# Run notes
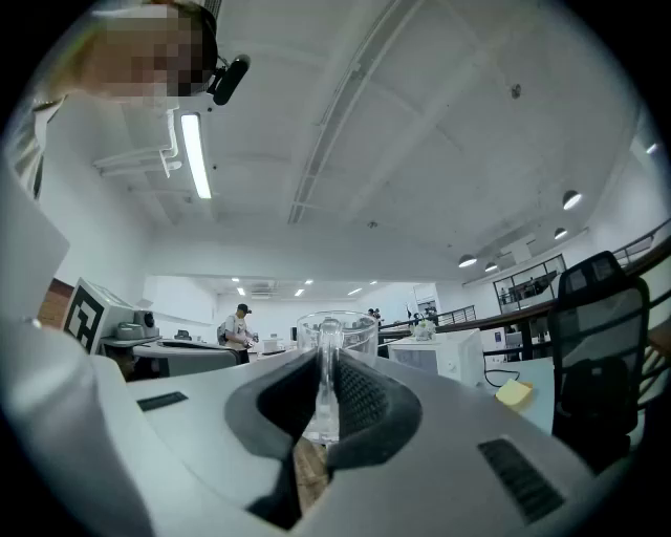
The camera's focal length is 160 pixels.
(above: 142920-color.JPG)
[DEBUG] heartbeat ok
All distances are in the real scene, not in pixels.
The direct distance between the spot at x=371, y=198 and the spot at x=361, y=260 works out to 1.39 metres.
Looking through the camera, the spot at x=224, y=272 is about 2.60 metres away.
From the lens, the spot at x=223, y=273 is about 2.59 metres away.
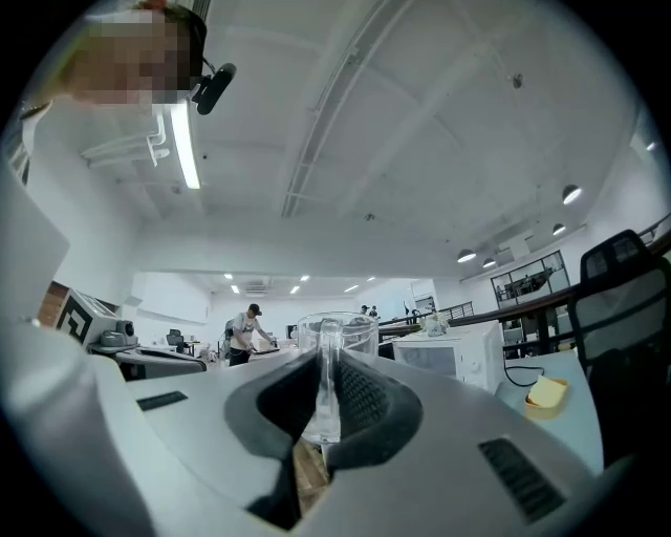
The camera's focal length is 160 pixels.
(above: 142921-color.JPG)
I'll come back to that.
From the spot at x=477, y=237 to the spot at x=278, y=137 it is 6.10 metres.
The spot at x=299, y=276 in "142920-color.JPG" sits 3.08 metres from the camera.
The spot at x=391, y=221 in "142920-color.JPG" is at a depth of 3.71 metres.
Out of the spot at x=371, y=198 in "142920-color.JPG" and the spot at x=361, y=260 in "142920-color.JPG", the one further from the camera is the spot at x=361, y=260 in "142920-color.JPG".
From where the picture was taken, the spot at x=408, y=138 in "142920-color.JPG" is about 1.89 metres away.
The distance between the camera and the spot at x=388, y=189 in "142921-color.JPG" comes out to 2.87 metres.
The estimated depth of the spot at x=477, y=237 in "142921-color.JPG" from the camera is 4.19 metres.
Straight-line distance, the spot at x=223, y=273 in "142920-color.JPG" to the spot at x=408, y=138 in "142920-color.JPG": 3.86 metres.
